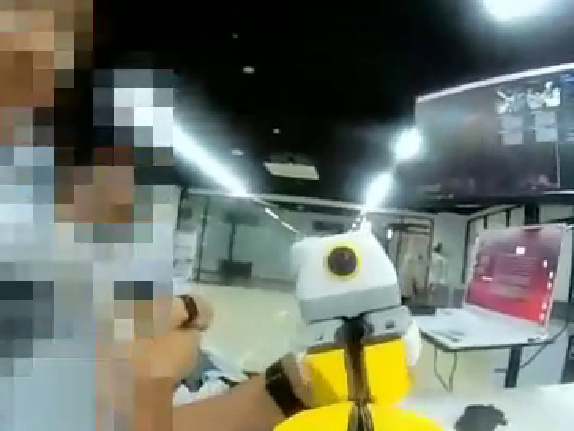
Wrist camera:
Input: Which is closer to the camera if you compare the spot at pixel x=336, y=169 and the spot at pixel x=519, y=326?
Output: the spot at pixel x=519, y=326
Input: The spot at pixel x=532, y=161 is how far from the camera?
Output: approximately 0.60 m
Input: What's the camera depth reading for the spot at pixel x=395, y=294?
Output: approximately 0.23 m
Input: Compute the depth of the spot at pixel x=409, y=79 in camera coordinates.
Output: approximately 2.58 m
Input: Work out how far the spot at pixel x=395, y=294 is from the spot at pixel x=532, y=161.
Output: approximately 0.62 m
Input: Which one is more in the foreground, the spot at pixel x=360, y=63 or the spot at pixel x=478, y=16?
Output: the spot at pixel x=478, y=16
